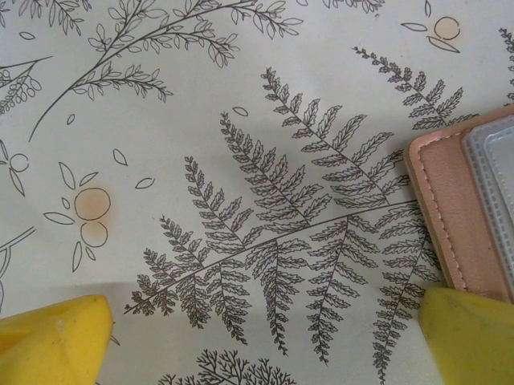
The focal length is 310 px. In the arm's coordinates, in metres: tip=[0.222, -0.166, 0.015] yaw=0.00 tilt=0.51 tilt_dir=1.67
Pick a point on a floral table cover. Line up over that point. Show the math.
Floral table cover: pixel (202, 168)
Spot straight below the gripper: (266, 303)
Error right in the picture ≈ -0.019 m
Error up in the picture ≈ 0.043 m
Picture right, in the arm's axes = (cos(yaw), sin(yaw)) = (cos(0.00), sin(0.00)) = (1.000, 0.000)
Picture up, in the arm's axes = (-sin(yaw), cos(yaw)) = (0.000, 1.000)
Move = error right * picture right + error up * picture up = -0.019 * (1.000, 0.000) + 0.043 * (0.000, 1.000) = (-0.019, 0.043) m
New position = tip + move = (0.222, -0.166) + (-0.019, 0.043) = (0.203, -0.123) m
Length of the move = sqrt((-0.019)^2 + 0.043^2) = 0.047 m
Lined up before the move (within 0.02 m)? 0.047 >= 0.02, so no
